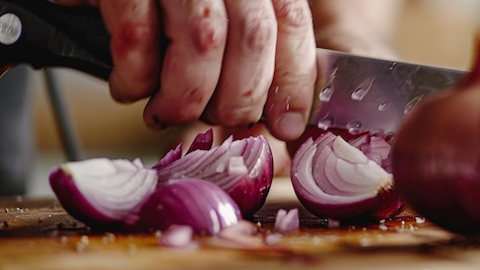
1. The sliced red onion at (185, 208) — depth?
51 centimeters.
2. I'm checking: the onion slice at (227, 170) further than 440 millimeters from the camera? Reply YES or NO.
YES.
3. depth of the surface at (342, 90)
61 centimeters.
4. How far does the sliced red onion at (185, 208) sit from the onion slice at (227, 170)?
6 centimeters.
